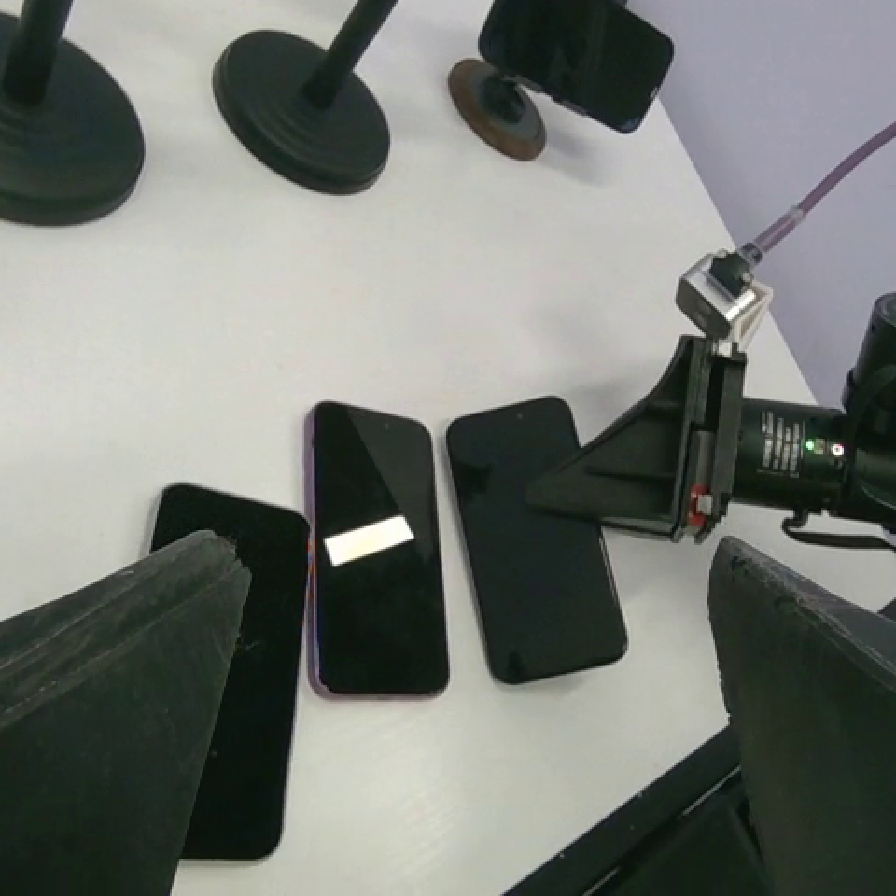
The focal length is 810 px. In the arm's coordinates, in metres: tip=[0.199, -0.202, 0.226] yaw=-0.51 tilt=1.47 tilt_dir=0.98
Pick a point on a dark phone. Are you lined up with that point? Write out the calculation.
Dark phone: at (372, 467)
Spot straight below the gripper: (134, 750)
Gap right in the image ≈ 0.080 m
Gap up in the image ≈ 0.148 m
Image right, in the arm's axes = (cos(yaw), sin(yaw)) = (cos(-0.51), sin(-0.51)) = (0.873, -0.488)
Image up, in the arm's axes = (-sin(yaw), cos(yaw)) = (0.488, 0.873)
Move = gap right × image right + gap up × image up = 0.080 × (0.873, -0.488) + 0.148 × (0.488, 0.873) = (0.142, 0.090) m
New position = tip + move = (0.199, -0.202) + (0.142, 0.090) = (0.341, -0.112) m
Distance to move = √(0.142² + 0.090²) = 0.168 m
Lined up (within 0.02 m)? 0.168 ≥ 0.02, so no
